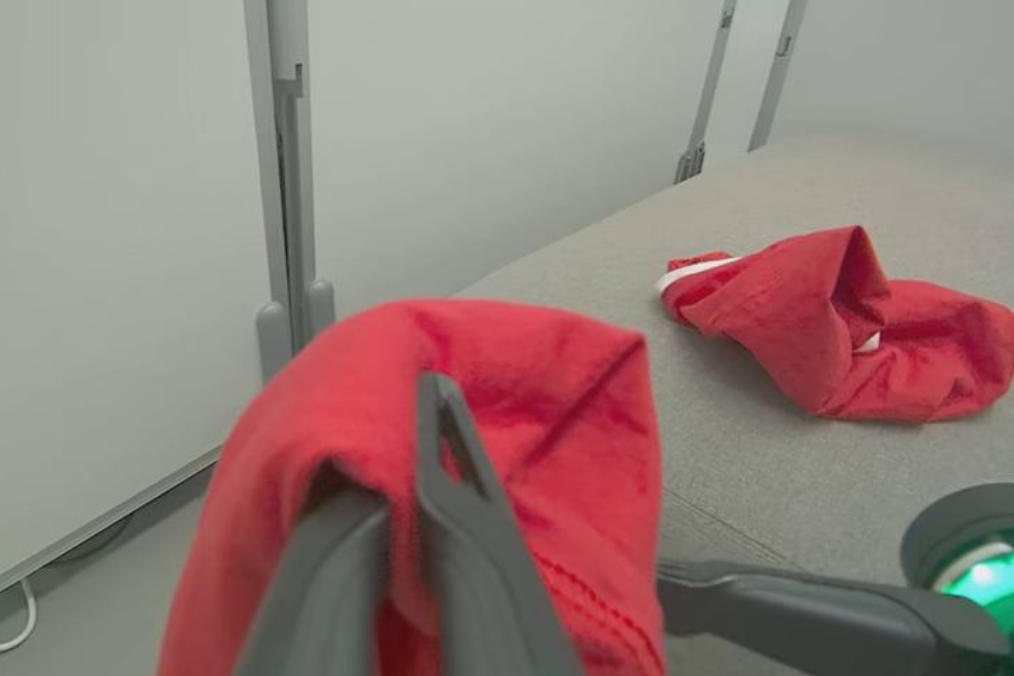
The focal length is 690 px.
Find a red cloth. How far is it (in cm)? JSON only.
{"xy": [800, 297], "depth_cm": 42.3}
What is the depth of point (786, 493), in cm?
41.7
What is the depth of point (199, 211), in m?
0.700
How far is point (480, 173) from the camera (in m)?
1.033
